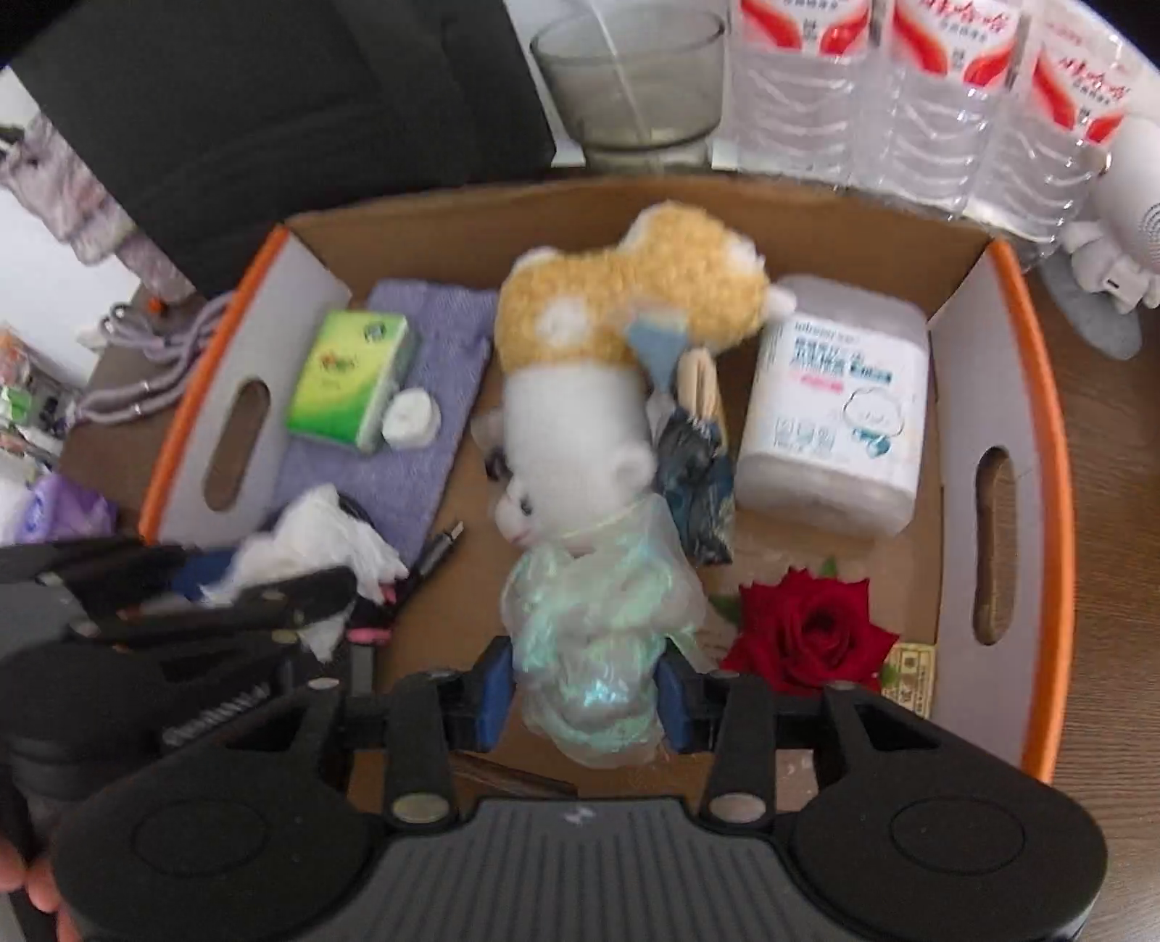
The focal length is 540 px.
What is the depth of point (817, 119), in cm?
16.5
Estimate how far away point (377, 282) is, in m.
0.251
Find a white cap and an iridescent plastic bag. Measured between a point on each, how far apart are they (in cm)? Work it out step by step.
White cap: pixel (412, 417), depth ≈ 22.3 cm
Iridescent plastic bag: pixel (589, 622), depth ≈ 12.4 cm
Offset in the image plane ≈ 10.2 cm
Depth offset = 22.3 − 12.4 = 9.9 cm
Total distance = √(offset in the image plane² + depth offset²) = √(10.2² + 9.9²) = 14.2 cm
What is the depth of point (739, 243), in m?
0.158
